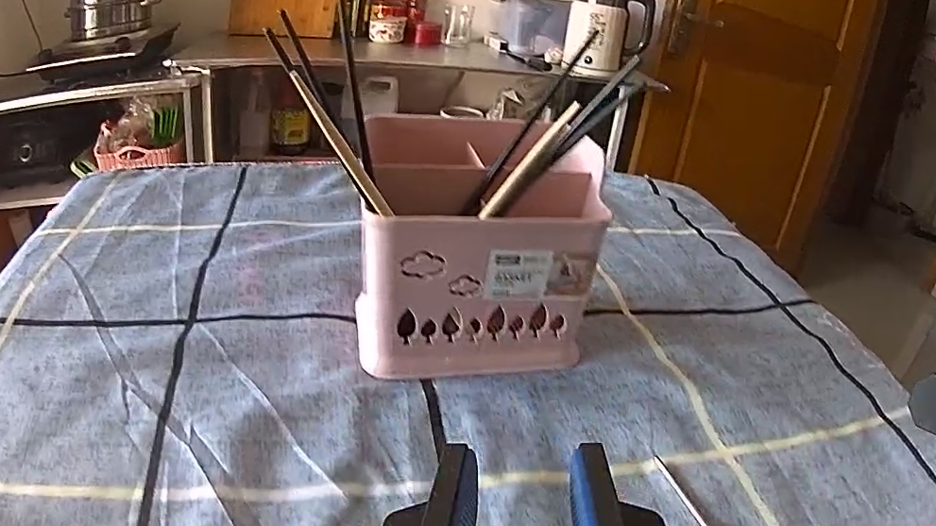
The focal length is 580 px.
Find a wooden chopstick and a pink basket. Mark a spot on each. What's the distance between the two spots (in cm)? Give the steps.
Wooden chopstick: at (537, 159), depth: about 29.3 cm
Pink basket: at (459, 295), depth: about 34.2 cm
Difference across the image: about 8.3 cm
Depth difference = 34.2 - 29.3 = 4.9 cm
Straight-line distance = sqrt(difference across the image^2 + depth difference^2) = sqrt(8.3^2 + 4.9^2) = 9.6 cm
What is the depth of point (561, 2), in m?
1.374
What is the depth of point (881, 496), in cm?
31.9
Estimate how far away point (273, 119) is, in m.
1.445
